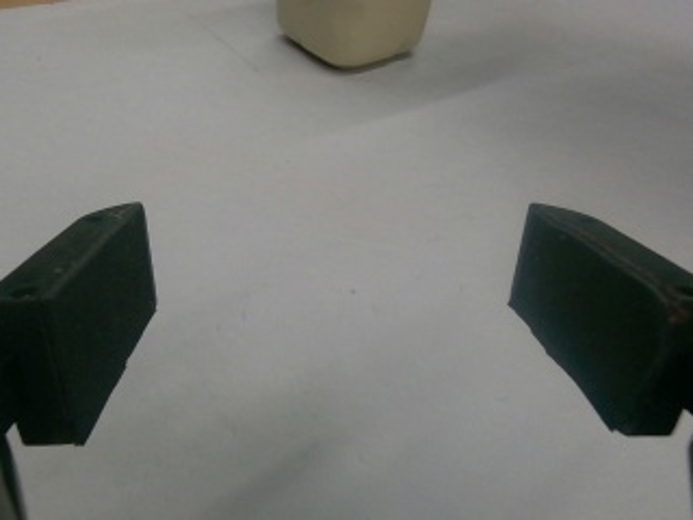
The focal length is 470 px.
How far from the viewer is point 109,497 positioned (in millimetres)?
120

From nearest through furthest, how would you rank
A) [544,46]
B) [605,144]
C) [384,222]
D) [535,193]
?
[384,222] → [535,193] → [605,144] → [544,46]

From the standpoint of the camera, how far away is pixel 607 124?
294mm

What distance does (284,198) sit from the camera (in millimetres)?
210

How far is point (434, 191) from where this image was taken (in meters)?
0.23

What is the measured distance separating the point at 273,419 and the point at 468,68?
275 millimetres

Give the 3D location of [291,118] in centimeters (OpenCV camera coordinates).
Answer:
(-3.0, -7.7, 25.5)

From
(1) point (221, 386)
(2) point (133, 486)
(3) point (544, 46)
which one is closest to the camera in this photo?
(2) point (133, 486)

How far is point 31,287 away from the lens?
0.07 m

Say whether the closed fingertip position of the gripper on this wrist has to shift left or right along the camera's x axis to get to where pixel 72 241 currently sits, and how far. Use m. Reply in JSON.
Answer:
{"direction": "left", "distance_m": 0.045}

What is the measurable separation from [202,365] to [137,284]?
2.51 inches

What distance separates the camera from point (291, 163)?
0.746 feet

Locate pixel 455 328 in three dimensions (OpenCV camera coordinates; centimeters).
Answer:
(3.9, 2.5, 17.4)

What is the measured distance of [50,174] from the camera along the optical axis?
20.0 cm

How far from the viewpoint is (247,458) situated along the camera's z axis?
132mm

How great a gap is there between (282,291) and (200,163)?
0.09 metres

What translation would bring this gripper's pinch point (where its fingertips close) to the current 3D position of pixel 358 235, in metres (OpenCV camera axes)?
(0.008, -0.006, 0.092)

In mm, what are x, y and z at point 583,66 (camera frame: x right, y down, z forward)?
(170, -139, 349)

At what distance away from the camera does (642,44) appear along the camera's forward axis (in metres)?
0.39

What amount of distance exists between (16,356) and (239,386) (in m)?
0.09

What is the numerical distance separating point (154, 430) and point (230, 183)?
0.12m

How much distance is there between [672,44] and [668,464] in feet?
1.25

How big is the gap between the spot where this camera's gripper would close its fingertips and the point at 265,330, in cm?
6.6

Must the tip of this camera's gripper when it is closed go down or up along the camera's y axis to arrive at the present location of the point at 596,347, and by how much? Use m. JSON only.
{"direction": "down", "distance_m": 0.020}

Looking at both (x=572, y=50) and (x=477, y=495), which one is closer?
(x=477, y=495)

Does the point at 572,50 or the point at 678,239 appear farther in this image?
the point at 572,50

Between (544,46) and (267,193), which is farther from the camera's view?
(544,46)
